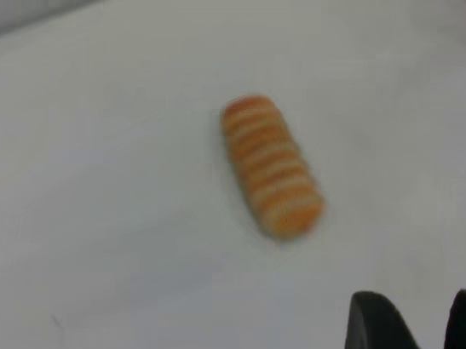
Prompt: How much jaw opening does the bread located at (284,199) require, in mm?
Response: My estimate is 60 millimetres.

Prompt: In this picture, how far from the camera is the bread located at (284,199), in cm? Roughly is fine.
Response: It's roughly 44 centimetres from the lens.

